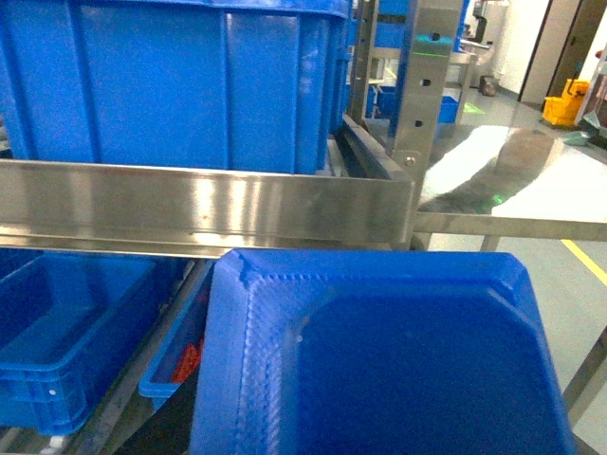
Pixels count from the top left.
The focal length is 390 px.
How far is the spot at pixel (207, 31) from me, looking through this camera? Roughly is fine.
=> ~33 cm.
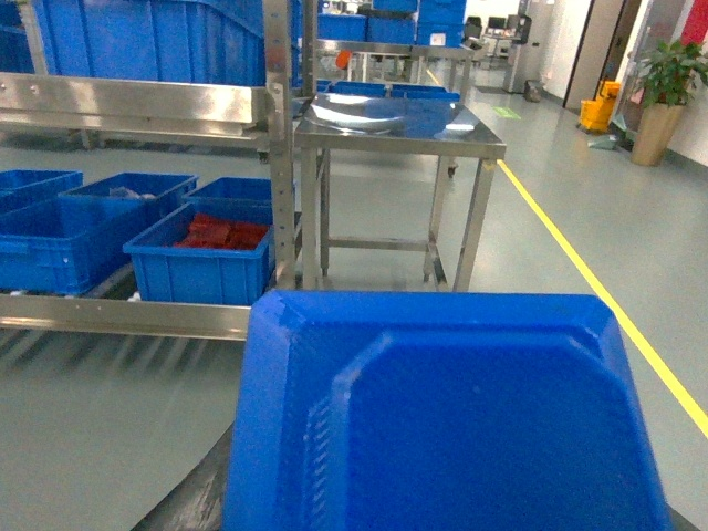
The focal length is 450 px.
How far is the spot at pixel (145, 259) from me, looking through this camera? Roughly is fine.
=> ~115 cm.
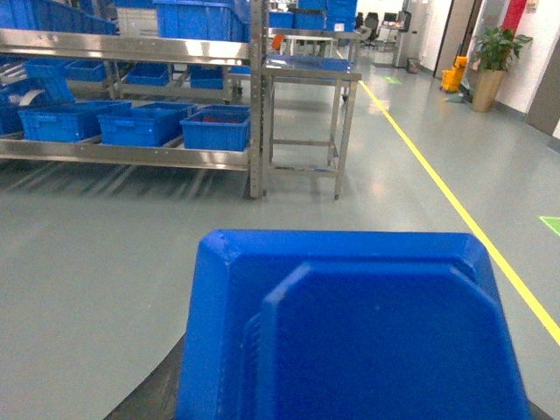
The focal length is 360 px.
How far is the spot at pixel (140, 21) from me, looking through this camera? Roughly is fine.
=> ~221 cm.
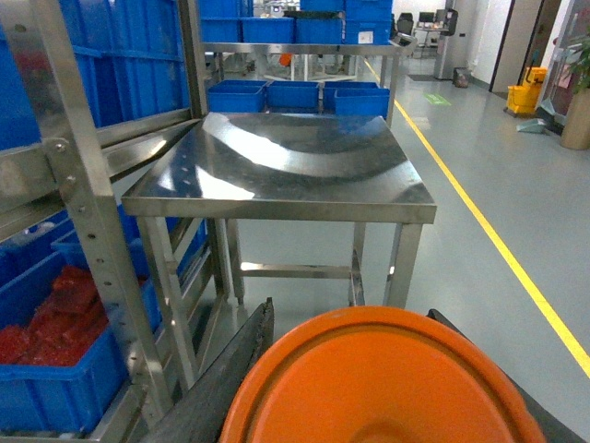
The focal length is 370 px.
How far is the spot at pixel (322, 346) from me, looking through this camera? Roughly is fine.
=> ~7 cm.
